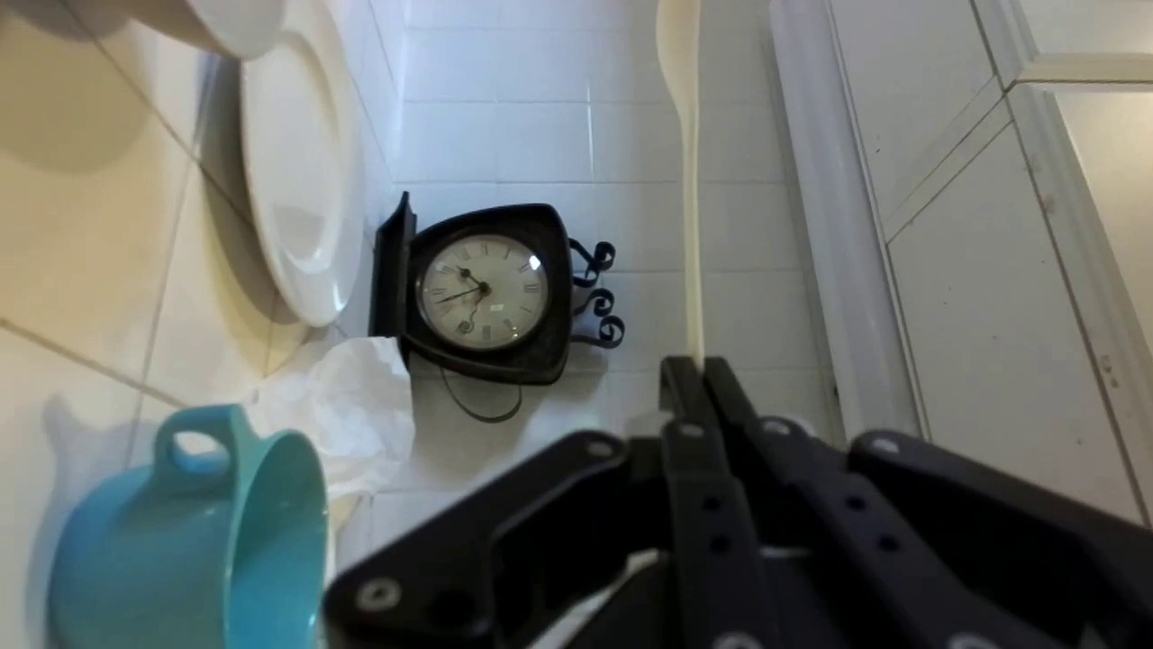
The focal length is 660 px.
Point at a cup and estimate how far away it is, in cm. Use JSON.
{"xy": [152, 560], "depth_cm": 20.5}
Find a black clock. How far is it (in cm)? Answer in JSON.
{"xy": [486, 293], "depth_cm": 66.9}
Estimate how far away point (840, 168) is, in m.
0.655
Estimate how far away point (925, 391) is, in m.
0.554
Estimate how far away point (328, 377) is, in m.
0.425
